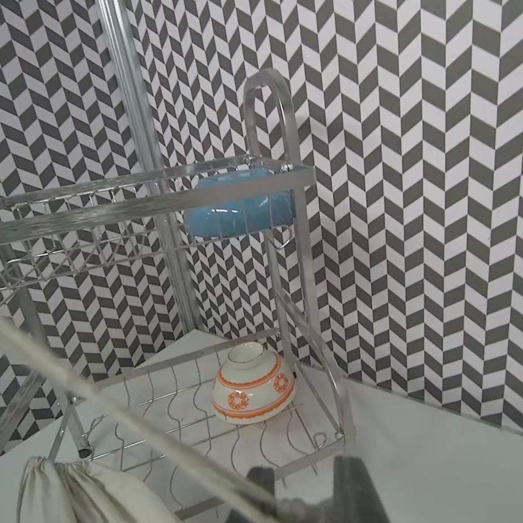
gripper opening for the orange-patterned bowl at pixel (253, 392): 96 mm
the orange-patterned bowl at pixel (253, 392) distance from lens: 469 mm
